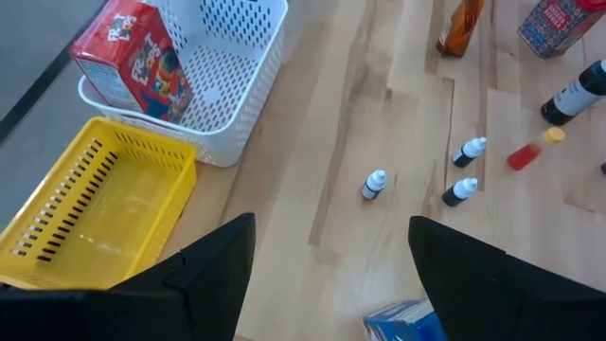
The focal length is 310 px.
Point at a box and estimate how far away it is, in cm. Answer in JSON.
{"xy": [123, 52], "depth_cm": 23.9}
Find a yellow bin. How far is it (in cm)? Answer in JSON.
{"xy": [85, 236], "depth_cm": 29.7}
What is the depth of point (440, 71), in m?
0.41
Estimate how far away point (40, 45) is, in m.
1.50
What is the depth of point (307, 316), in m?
0.28
